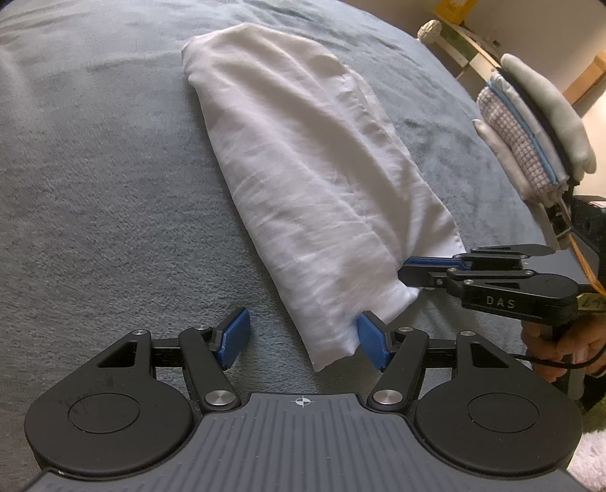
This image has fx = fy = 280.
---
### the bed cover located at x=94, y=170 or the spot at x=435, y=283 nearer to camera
the bed cover located at x=94, y=170

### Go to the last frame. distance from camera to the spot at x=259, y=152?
~6.3 inches

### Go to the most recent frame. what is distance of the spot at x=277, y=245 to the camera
~5.8 inches

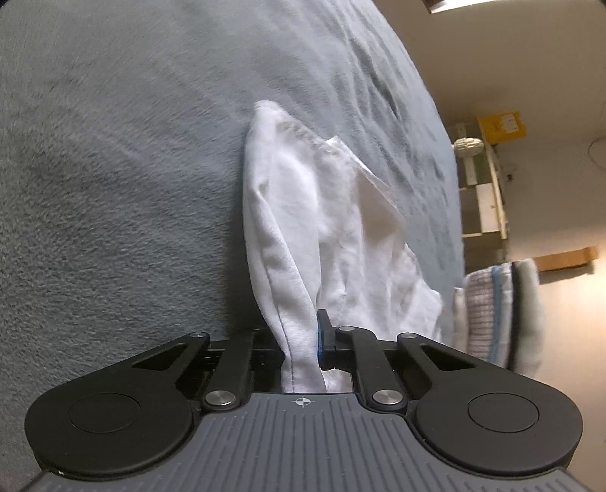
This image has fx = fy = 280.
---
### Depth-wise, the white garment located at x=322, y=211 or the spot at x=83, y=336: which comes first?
the spot at x=83, y=336

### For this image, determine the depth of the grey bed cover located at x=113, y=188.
~3.5 inches

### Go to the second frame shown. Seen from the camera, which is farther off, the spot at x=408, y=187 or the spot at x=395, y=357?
the spot at x=408, y=187

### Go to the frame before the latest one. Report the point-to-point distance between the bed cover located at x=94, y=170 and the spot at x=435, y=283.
~10.1 inches

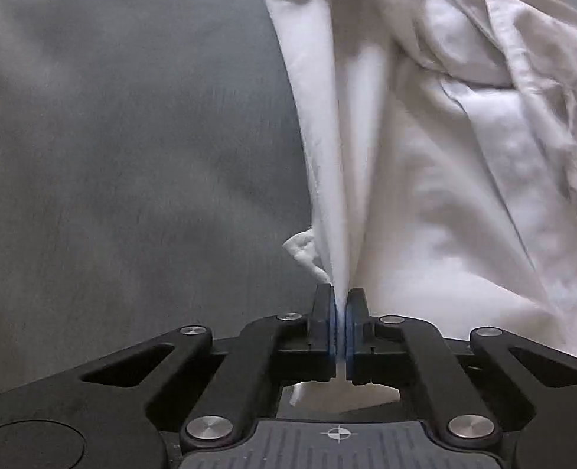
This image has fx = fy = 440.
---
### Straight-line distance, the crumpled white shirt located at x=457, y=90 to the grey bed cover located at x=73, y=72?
~7.8 inches

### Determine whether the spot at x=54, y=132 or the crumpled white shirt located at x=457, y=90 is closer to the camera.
the spot at x=54, y=132

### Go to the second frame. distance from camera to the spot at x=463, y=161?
~53.1 inches

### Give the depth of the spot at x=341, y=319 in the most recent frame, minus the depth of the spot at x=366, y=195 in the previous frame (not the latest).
-2.2 inches

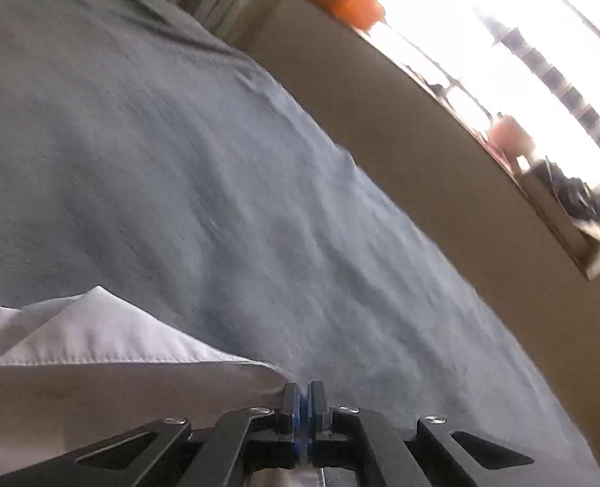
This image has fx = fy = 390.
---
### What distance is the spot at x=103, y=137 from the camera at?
~10.1 inches

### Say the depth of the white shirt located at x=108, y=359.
~4.3 inches

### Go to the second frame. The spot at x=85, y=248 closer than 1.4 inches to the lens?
no

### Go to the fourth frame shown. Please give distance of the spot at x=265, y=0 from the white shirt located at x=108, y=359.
~55.0 inches

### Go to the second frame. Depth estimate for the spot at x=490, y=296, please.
~21.2 inches

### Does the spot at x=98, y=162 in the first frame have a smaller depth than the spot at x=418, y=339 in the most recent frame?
yes

